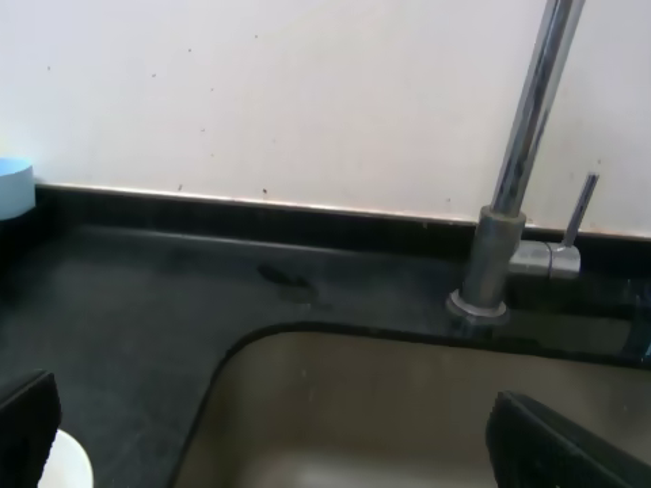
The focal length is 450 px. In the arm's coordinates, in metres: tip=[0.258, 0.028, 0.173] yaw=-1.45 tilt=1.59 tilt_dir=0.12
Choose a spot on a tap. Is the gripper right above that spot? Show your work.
Tap: pixel (520, 161)
Spot straight below the gripper: below the image
Offset right in the image ≈ 0.191 m
Offset up in the image ≈ 0.275 m
Image right, in the arm's axes = (cos(yaw), sin(yaw)) = (cos(-1.45), sin(-1.45)) = (0.121, -0.993)
Image up, in the arm's axes = (-sin(yaw), cos(yaw)) = (0.993, 0.121)
Move = offset right × image right + offset up × image up = 0.191 × (0.121, -0.993) + 0.275 × (0.993, 0.121) = (0.296, -0.156) m
Goal = tip + move = (0.258, 0.028) + (0.296, -0.156) = (0.554, -0.128) m
Length of the move = √(0.296² + (-0.156)²) = 0.335 m
Lined up (within 0.02 m)? 0.335 ≥ 0.02, so no
